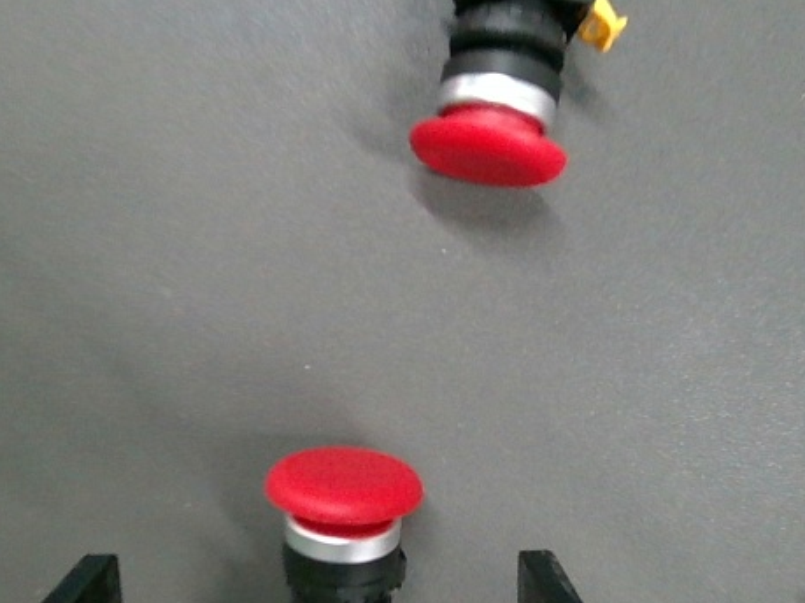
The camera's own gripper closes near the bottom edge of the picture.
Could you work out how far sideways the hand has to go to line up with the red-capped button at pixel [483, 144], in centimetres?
3.8 centimetres to the right
